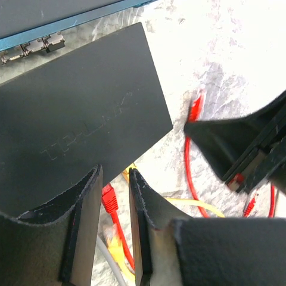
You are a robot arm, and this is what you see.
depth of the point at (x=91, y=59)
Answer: About 16 cm
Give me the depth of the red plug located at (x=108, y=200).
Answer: About 20 cm
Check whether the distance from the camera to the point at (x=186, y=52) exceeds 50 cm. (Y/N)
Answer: N
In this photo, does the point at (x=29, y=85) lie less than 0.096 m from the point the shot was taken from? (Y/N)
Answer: N
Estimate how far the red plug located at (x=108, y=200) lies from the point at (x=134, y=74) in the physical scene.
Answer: About 11 cm
